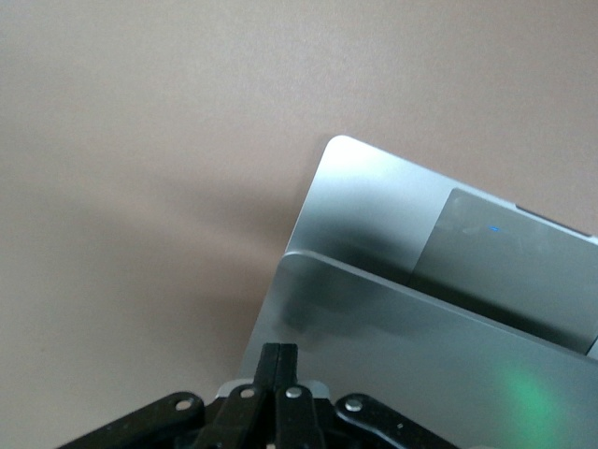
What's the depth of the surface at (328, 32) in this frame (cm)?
21.7 centimeters
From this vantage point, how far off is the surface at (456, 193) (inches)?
9.0 inches
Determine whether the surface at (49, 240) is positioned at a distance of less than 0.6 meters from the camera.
Yes
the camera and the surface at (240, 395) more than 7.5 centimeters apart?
Yes
